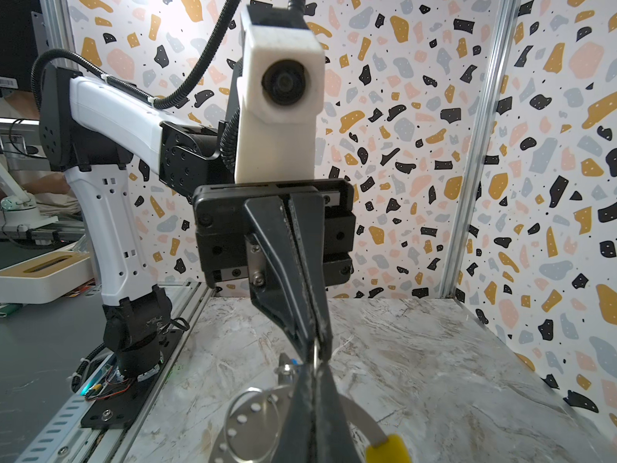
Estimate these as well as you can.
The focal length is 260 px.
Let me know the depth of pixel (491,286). about 670 millimetres
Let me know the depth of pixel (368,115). about 699 millimetres
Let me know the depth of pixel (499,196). about 654 millimetres
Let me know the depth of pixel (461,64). about 669 millimetres
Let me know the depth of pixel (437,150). about 726 millimetres
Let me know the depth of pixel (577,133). about 481 millimetres
